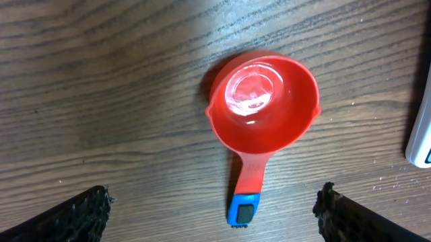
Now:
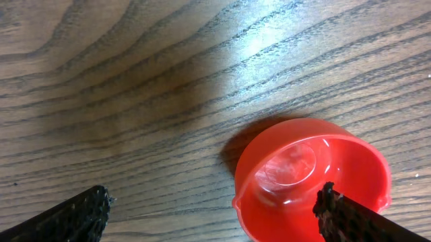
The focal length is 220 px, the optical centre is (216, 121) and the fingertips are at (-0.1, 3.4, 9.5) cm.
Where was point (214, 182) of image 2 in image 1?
[195, 109]
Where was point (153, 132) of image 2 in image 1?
[145, 67]
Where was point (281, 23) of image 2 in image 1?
out of view
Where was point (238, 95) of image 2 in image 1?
[211, 35]
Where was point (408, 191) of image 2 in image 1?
[346, 117]
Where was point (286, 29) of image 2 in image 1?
out of view
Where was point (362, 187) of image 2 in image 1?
[304, 104]
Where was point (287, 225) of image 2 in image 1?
[251, 138]
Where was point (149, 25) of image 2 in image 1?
out of view
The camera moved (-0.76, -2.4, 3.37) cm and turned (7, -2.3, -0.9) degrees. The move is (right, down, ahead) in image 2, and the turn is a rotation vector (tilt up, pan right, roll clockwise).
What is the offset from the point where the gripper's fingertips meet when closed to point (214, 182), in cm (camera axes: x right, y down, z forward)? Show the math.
Same point in image 1: (195, 109)
Lens distortion: small
Corrected for the turn = (195, 109) rotated by (-7, 2.3, 0.9) degrees = (204, 136)
Parallax in y = 136 - 182 = -46 px
Pixels from centre = 136 - 121 = 15 px
Depth = (focal length * move down - pixels from centre * move ahead) / parallax = (220 * (-2.4) - 15 * 3.37) / (-46) = (-528 - 50.55) / (-46) = -578.55 / (-46) = 12.6 cm
Right of the camera = (x - centre x) * depth / focal length = (214 - 216) * 12.6 / 220 = -0.1 cm
Down from the camera = (y - centre y) * depth / focal length = (182 - 121) * 12.6 / 220 = 3.5 cm
Offset = (right, down, depth) - fingertips = (-0.1, 3.5, 12.6) - (-0.1, 3.4, 9.5) = (0.0, 0.1, 3.1) cm
Between the fingers? no
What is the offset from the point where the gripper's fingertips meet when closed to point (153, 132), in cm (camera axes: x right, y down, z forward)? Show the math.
Same point in image 1: (145, 67)
Lens distortion: small
Corrected for the turn = (145, 67) rotated by (-7, 2.3, 0.9) degrees = (157, 94)
Parallax in y = 94 - 132 = -38 px
Pixels from centre = 94 - 121 = -27 px
Depth = (focal length * move down - pixels from centre * move ahead) / parallax = (220 * (-2.4) - (-27) * 3.37) / (-38) = (-528 - (-90.99)) / (-38) = -437.01 / (-38) = 11.5 cm
Right of the camera = (x - centre x) * depth / focal length = (153 - 216) * 11.5 / 220 = -3.3 cm
Down from the camera = (y - centre y) * depth / focal length = (132 - 121) * 11.5 / 220 = 0.6 cm
Offset = (right, down, depth) - fingertips = (-3.3, 0.6, 11.5) - (-0.1, 3.4, 9.5) = (-3.2, -2.8, 2.0) cm
Between the fingers? no
